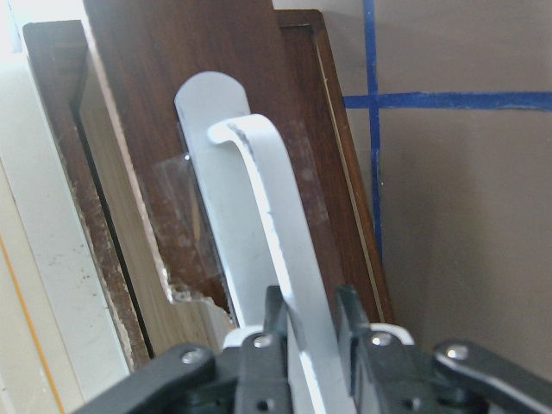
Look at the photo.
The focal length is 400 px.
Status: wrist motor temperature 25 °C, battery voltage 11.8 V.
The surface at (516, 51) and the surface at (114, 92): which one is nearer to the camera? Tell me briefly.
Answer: Closer: the surface at (114, 92)
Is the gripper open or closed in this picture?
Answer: The gripper is partly open, with its fingers on either side of the white handle.
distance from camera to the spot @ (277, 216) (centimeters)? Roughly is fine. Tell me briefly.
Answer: It's roughly 13 centimeters from the lens.
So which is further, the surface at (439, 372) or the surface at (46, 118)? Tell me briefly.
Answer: The surface at (46, 118) sits farther back.
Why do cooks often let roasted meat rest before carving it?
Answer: Resting helps the meat hold on to more of its juices when it is cut.
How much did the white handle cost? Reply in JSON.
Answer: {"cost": null, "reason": "can't tell from the photo"}
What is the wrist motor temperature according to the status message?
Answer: The wrist motor temperature is 25 °C.
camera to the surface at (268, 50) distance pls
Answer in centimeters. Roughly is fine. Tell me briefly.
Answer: Somewhere near 17 centimeters.
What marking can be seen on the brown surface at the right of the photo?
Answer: Crossing lines of blue tape
